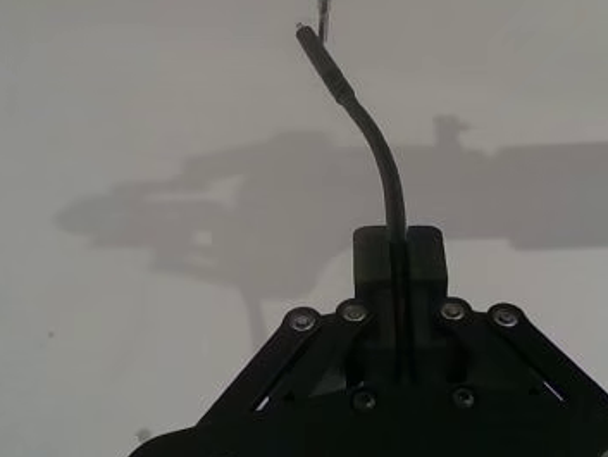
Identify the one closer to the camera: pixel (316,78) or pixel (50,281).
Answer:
I'd say pixel (50,281).
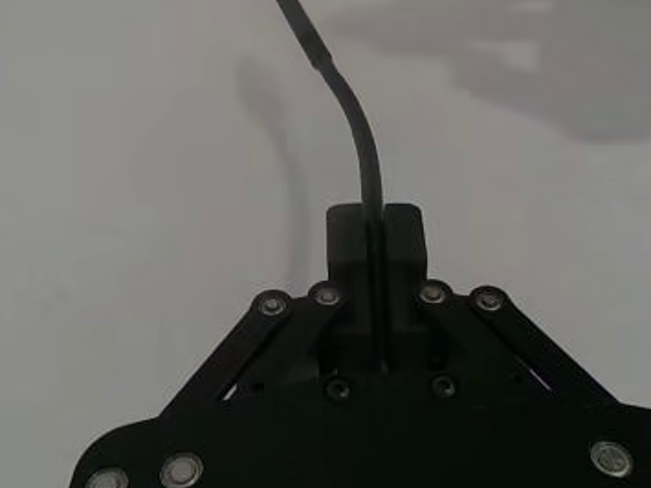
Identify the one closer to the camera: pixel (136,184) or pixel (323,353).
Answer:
I'd say pixel (323,353).
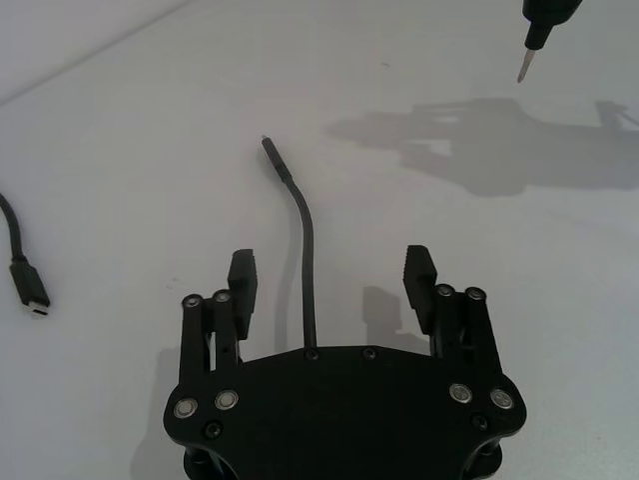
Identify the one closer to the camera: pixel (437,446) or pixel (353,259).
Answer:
I'd say pixel (437,446).
